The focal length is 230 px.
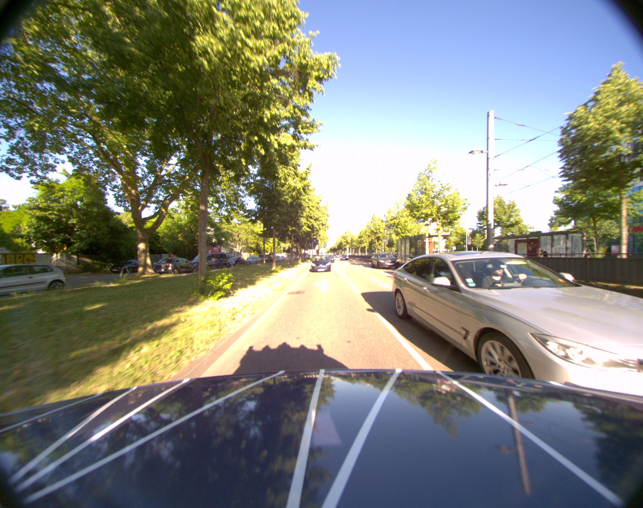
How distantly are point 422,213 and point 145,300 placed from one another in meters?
17.8

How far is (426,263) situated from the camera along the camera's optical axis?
479 cm

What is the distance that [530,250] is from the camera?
22137mm

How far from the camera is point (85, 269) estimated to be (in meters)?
22.6

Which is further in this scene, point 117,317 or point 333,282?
point 333,282

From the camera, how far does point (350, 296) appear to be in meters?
8.67

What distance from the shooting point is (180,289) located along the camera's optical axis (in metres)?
9.60

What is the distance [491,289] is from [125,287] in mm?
13179

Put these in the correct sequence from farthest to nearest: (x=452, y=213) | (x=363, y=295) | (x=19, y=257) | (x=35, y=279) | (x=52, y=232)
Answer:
(x=52, y=232), (x=19, y=257), (x=452, y=213), (x=35, y=279), (x=363, y=295)

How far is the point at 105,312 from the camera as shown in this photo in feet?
19.7

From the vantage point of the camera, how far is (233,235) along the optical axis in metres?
56.6

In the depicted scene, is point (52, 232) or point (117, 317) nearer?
point (117, 317)

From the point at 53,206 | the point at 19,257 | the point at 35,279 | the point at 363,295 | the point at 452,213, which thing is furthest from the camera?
the point at 53,206

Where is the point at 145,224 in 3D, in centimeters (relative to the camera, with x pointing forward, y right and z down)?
(1572, -1233, -222)

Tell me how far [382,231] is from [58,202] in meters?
37.5

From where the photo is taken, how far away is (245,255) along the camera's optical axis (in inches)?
2439

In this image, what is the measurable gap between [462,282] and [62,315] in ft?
31.4

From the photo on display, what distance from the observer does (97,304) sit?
6761 mm

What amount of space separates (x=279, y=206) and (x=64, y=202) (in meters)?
21.7

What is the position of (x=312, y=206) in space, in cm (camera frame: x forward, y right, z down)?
(1830, -86, -409)

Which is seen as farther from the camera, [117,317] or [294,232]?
[294,232]

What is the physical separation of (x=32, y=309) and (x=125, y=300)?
1.96 meters

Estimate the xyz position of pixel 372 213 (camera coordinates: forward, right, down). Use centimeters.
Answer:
(3661, 815, -699)
